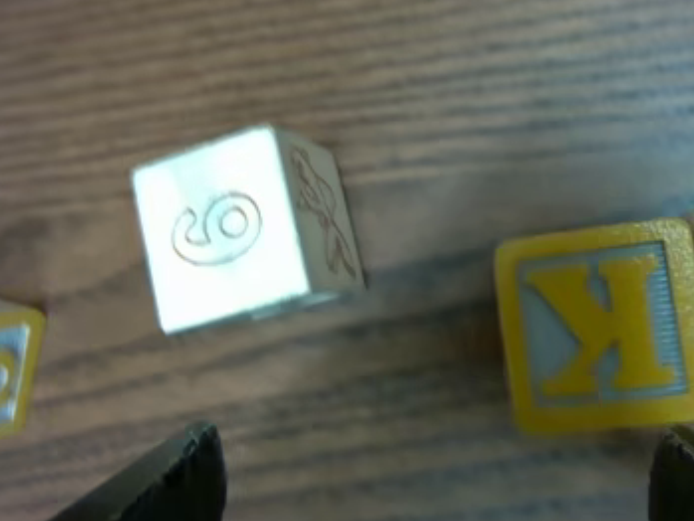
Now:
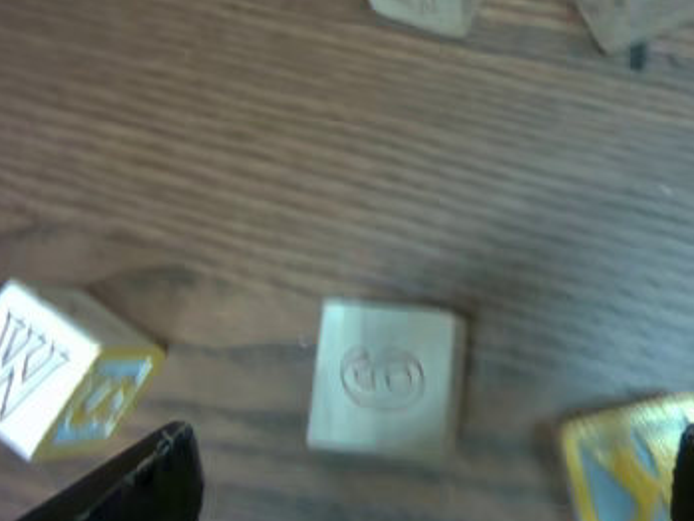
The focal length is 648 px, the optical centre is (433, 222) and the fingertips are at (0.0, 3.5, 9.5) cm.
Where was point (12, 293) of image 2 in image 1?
out of view
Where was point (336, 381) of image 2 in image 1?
[168, 251]
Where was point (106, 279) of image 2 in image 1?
out of view
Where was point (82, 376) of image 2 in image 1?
out of view
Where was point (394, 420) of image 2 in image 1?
[242, 267]
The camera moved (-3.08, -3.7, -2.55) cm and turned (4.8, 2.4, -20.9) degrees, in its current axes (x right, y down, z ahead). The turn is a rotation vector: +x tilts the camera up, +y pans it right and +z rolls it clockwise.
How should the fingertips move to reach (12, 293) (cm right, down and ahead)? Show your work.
In image 1: out of view, so can't triangulate
Depth by eye ≈ 15.1 cm
Right of the camera = (x - centre x) · depth / focal length = (12 - 433) · 15.1 / 648 = -9.8 cm
Down from the camera = (y - centre y) · depth / focal length = (293 - 222) · 15.1 / 648 = 1.7 cm
Offset = (right, down, depth) - fingertips = (-9.8, 1.7, 15.1) - (0.0, 3.5, 9.5) = (-9.8, -1.8, 5.6) cm
Would closing now pinch that exact spot? no
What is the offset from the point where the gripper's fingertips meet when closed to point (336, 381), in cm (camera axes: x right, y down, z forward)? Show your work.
In image 1: (168, 251)
Lens distortion: small
With the camera's turn undone = (168, 251) rotated by (-4.8, -2.4, 20.9) degrees = (133, 202)
Parallax in x = 133 - 336 = -203 px
Pixels from centre = 133 - 433 = -300 px
Depth = (focal length · move right - pixels from centre · move ahead) / parallax = (648 · (-3.08) - (-300) · (-2.55)) / (-203) = (-1995.84 - 765) / (-203) = -2760.84 / (-203) = 13.6 cm
Right of the camera = (x - centre x) · depth / focal length = (336 - 433) · 13.6 / 648 = -2.0 cm
Down from the camera = (y - centre y) · depth / focal length = (381 - 222) · 13.6 / 648 = 3.3 cm
Offset = (right, down, depth) - fingertips = (-2.0, 3.3, 13.6) - (0.0, 3.5, 9.5) = (-2.0, -0.2, 4.1) cm
Would closing now pinch that exact spot? no
